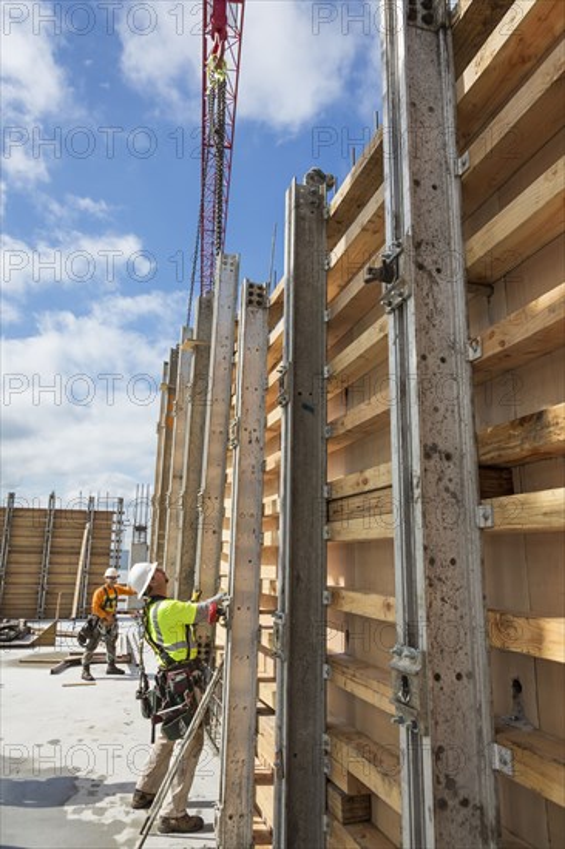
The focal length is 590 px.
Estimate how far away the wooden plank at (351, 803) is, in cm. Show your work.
Edge pixels: (326, 803), (371, 803)
Actual size ≈ 23.9 cm
Apparent size = 371 − 326 = 45 px
Depth = focal length × actual size / apparent size = 590 × 23.9 / 45 = 313.4 cm
